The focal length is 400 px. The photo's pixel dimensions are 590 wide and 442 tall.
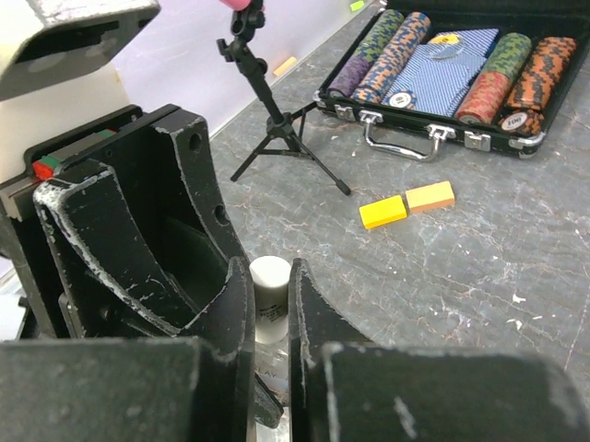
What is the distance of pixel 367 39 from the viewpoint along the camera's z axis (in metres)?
0.594

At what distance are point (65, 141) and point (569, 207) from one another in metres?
0.455

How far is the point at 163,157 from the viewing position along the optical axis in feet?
0.488

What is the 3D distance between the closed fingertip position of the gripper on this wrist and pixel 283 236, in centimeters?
37.0

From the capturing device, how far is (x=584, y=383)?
13.22 inches

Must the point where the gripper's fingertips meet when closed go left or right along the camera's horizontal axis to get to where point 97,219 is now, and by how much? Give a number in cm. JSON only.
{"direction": "left", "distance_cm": 5.2}

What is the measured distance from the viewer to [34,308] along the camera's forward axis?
0.488ft

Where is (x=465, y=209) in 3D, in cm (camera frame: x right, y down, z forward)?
(18.9, -1.3, 45.1)

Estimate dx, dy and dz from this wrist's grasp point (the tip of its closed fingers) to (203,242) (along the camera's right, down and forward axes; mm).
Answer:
(-30, -8, 12)

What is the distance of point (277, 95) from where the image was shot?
0.675 m

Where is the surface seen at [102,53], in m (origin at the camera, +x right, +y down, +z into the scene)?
(-0.057, -0.050, 0.115)

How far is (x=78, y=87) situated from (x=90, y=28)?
37mm

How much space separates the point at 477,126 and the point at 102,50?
43.5cm

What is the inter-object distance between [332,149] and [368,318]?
25.0 centimetres

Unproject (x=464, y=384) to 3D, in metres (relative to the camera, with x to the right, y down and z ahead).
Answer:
(0.014, 0.013, 0.032)

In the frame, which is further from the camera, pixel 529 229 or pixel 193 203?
pixel 529 229

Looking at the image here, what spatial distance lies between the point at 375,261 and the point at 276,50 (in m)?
0.488

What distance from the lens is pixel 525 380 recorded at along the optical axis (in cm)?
3.3

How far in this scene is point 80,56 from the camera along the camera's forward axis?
0.109m

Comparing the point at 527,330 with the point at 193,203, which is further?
the point at 527,330

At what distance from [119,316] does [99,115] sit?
3.01 inches

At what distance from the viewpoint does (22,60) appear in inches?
3.56

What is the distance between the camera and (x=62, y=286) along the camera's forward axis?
146mm

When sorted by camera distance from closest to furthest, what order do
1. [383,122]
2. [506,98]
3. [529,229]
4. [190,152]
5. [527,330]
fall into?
1. [190,152]
2. [527,330]
3. [529,229]
4. [506,98]
5. [383,122]

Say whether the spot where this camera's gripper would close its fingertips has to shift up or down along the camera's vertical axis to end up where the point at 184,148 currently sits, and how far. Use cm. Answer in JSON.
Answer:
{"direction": "up", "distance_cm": 4.4}

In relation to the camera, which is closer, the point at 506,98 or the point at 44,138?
the point at 44,138

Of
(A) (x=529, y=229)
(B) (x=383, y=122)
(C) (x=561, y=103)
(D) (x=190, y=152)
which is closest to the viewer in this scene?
(D) (x=190, y=152)
